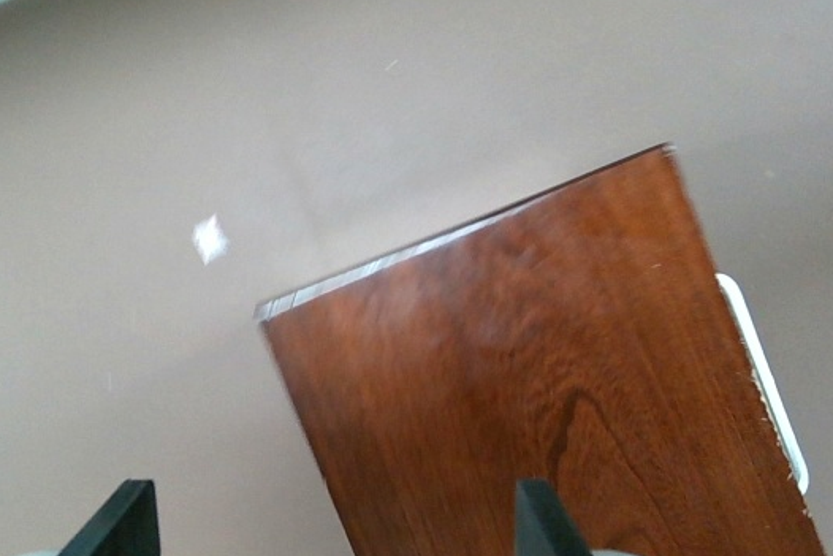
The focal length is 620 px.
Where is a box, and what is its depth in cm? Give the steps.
Pixel: (545, 430)
Endpoints: (351, 547), (757, 389)
Size in pixels = √((757 − 351)² + (547 − 389)²) = 436 px
True size ≈ 25.2 cm
Distance = focal length × true size ÷ size in pixels = 620 × 25.2 ÷ 436 = 35.8 cm
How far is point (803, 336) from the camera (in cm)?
54.8
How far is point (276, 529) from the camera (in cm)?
58.0
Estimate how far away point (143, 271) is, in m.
0.576
